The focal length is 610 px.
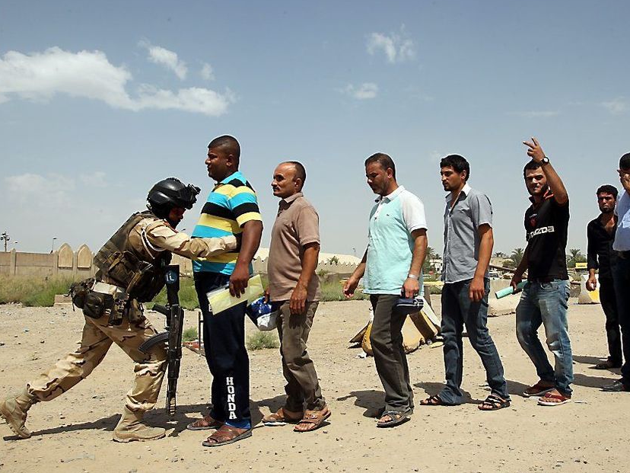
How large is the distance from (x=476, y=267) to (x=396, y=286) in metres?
0.78

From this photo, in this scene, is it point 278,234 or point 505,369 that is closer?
point 278,234

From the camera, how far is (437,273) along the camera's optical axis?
138ft

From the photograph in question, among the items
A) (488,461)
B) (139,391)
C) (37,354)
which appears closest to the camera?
(488,461)

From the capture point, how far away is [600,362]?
7.44 metres

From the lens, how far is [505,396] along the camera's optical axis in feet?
16.9

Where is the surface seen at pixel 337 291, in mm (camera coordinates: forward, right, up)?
(22481, 832, -2020)

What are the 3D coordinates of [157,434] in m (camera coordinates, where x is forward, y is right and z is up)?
(4.69, -1.19, -1.51)

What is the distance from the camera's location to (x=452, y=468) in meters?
3.66

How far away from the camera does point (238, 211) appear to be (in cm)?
460

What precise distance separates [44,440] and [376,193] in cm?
325

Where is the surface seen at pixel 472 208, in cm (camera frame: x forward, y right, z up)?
(522, 136, 24)

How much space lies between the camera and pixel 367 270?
5057mm

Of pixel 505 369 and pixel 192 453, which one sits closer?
pixel 192 453

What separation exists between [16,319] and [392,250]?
1150cm

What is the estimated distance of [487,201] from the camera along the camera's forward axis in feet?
17.2

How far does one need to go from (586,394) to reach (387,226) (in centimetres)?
259

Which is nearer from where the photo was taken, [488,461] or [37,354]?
[488,461]

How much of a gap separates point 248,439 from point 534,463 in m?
2.05

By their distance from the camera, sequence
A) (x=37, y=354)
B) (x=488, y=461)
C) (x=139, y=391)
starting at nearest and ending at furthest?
(x=488, y=461)
(x=139, y=391)
(x=37, y=354)

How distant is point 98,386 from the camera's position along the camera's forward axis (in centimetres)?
689

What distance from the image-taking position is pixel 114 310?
455 cm

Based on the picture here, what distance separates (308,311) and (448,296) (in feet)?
4.51
